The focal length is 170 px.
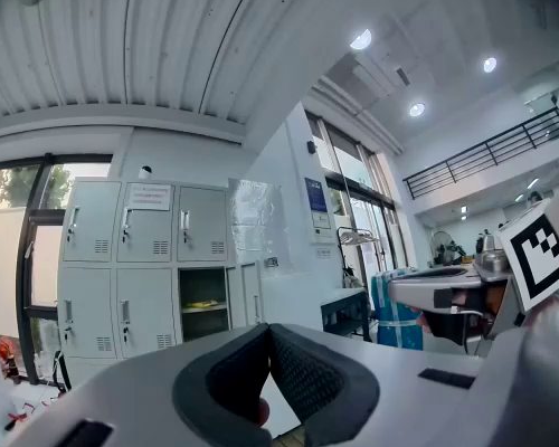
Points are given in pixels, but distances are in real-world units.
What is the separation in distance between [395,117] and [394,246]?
4.11 meters

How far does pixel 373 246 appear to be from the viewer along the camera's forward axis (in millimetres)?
3362

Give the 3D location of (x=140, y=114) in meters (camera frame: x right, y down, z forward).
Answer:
(-1.195, -1.013, 1.100)

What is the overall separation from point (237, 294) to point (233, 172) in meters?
1.22

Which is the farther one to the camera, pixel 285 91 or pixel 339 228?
pixel 339 228

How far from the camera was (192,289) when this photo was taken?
1013mm

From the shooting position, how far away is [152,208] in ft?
2.32

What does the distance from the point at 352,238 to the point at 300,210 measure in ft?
3.32

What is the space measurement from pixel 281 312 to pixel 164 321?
57.5 centimetres

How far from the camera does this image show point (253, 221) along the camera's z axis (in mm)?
1069

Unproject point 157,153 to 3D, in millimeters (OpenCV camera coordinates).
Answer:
(-1031, -631, 1207)

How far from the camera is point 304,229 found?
1.87 metres

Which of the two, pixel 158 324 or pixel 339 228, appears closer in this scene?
pixel 158 324

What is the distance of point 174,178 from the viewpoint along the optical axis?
1.24 m

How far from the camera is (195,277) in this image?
3.451 ft

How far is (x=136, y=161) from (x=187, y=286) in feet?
3.60

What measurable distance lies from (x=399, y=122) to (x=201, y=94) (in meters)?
6.22

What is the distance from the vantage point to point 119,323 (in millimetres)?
459

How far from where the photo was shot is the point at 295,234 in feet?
5.81

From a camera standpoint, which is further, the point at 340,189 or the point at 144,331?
the point at 340,189

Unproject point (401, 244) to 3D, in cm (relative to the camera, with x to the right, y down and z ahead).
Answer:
(375.4, 54.9, 459.0)

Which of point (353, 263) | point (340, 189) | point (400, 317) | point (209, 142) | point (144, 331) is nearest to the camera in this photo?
point (144, 331)

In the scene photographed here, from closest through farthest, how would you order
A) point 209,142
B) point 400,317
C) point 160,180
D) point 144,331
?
point 144,331 < point 160,180 < point 400,317 < point 209,142
